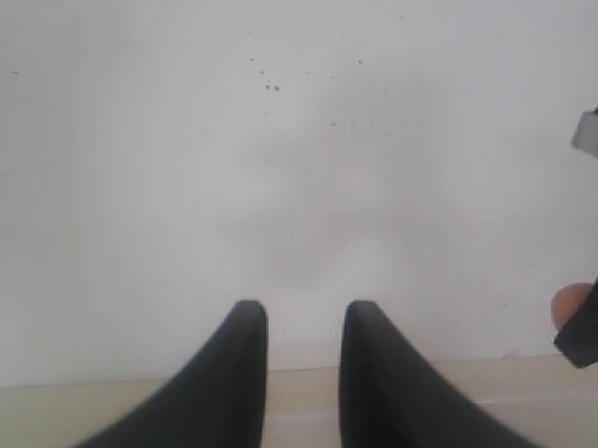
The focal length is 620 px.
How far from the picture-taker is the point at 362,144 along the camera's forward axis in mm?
605

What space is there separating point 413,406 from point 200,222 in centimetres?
53.5

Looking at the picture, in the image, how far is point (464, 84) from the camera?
60.4cm

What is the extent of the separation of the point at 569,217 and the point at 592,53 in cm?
16.8

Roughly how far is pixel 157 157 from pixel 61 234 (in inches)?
4.51

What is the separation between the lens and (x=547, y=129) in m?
0.63

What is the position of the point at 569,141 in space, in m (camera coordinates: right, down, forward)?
(0.277, -0.085, 0.635)

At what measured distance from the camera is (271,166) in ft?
1.96

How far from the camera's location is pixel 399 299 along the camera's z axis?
654mm

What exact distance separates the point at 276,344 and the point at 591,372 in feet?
1.09

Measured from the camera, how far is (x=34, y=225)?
1.911ft

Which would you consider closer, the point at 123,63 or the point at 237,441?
the point at 237,441

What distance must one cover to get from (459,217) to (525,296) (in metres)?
0.12

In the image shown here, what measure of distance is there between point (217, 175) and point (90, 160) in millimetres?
115

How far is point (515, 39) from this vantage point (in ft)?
1.97

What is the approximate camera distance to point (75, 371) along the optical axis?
0.62 meters

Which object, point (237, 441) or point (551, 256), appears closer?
point (237, 441)

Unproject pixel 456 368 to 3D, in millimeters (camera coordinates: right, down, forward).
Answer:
(168, 154, 668)

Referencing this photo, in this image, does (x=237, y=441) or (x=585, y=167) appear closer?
(x=237, y=441)

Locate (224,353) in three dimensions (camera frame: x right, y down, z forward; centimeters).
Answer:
(-1.1, 1.9, 9.3)

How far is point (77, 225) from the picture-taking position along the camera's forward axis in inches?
23.15
